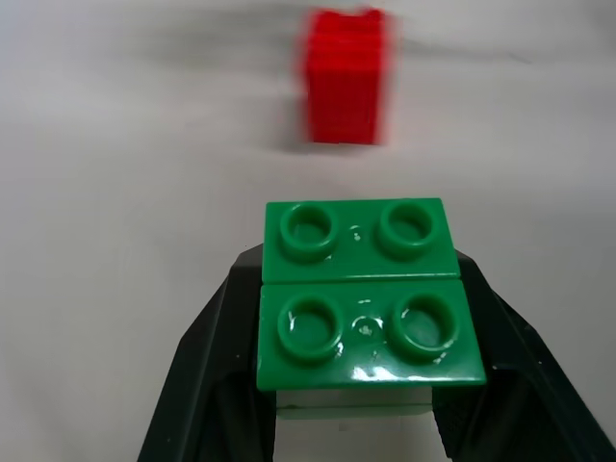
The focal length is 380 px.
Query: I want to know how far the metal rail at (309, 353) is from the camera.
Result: This photo doesn't show any metal rail.
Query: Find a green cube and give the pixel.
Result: (365, 298)
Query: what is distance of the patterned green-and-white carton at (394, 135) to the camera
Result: I don't see any patterned green-and-white carton in this image.
